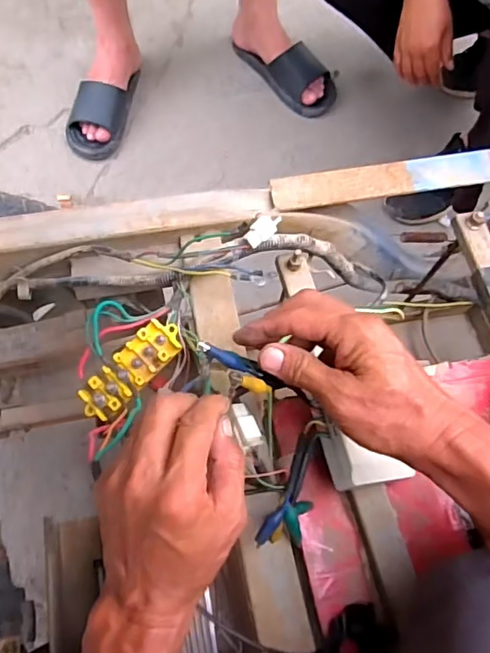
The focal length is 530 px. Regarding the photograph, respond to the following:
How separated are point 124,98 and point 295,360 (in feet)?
3.007

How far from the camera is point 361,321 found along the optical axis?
337 mm

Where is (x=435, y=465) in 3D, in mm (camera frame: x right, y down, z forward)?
(112, 82, 319)

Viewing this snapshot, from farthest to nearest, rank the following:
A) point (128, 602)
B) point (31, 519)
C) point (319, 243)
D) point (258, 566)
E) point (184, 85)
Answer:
point (184, 85), point (31, 519), point (319, 243), point (258, 566), point (128, 602)

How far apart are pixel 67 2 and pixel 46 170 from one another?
0.456 m

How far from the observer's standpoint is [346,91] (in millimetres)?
1136

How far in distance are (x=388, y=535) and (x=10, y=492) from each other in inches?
26.17

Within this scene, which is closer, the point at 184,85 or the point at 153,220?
the point at 153,220

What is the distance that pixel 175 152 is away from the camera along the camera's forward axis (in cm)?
107.6

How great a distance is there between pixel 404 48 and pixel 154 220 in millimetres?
604

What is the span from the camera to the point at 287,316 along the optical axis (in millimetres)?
357

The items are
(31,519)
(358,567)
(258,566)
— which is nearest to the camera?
(258,566)

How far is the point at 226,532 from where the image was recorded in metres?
0.324

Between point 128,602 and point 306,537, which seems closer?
point 128,602

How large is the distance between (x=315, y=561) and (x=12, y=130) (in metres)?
1.033

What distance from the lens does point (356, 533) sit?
450mm

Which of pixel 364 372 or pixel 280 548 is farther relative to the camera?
pixel 280 548

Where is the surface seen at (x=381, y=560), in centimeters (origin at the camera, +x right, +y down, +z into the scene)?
(10.9, 18.9, 43.2)

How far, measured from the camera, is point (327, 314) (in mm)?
345

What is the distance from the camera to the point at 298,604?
39.2 cm

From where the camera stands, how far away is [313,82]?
43.41 inches

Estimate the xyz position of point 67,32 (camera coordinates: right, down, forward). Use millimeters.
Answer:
(-400, -661, 1154)

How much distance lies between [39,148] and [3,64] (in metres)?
0.245
